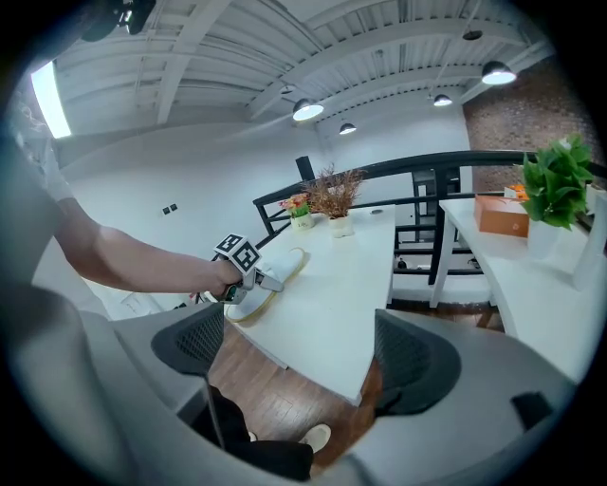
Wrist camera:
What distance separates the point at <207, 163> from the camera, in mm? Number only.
2235
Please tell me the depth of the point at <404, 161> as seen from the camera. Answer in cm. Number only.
58.9
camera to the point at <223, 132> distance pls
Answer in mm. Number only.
2388
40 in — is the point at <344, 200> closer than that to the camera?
Yes
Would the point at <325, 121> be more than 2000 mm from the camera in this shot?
Yes
